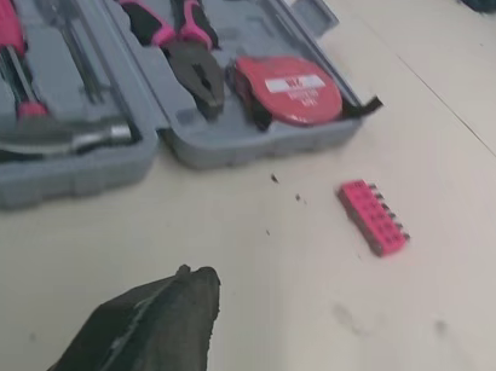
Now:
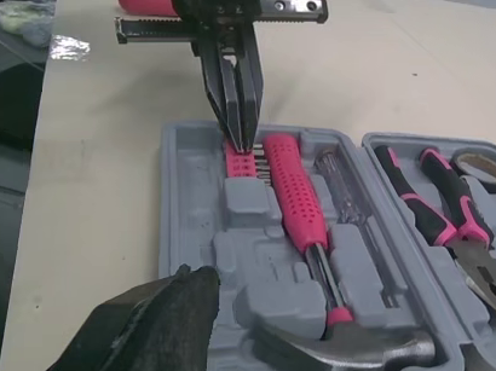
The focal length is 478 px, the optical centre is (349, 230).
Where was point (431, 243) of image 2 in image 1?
[144, 44]
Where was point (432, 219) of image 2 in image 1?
[147, 21]
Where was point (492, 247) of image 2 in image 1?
[219, 48]
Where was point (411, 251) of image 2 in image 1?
[118, 51]
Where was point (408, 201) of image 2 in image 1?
[124, 4]
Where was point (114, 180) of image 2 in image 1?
out of view
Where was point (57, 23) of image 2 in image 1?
out of view
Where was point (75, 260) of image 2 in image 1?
out of view
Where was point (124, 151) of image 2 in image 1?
out of view
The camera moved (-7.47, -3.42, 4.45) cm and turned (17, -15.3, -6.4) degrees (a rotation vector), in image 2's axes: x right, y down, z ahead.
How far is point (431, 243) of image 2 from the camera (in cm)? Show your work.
Match in image 1: (144, 44)
Lens distortion: small
Without the rotation = (144, 44) rotated by (-17, 15.3, 6.4) degrees = (303, 190)
Parallax in x = 303 - 431 = -128 px
Pixels from centre = 303 - 349 = -46 px
Depth = (focal length * move right - pixels from centre * move ahead) / parallax = (478 * (-7.47) - (-46) * 4.45) / (-128) = (-3570.66 - (-204.7)) / (-128) = -3365.96 / (-128) = 26.3 cm
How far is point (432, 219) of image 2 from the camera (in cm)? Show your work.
Match in image 1: (147, 21)
Lens distortion: small
Without the rotation = (147, 21) rotated by (-17, 15.3, 6.4) degrees = (309, 171)
Parallax in x = 309 - 432 = -123 px
Pixels from centre = 309 - 349 = -40 px
Depth = (focal length * move right - pixels from centre * move ahead) / parallax = (478 * (-7.47) - (-40) * 4.45) / (-123) = (-3570.66 - (-178)) / (-123) = -3392.66 / (-123) = 27.6 cm
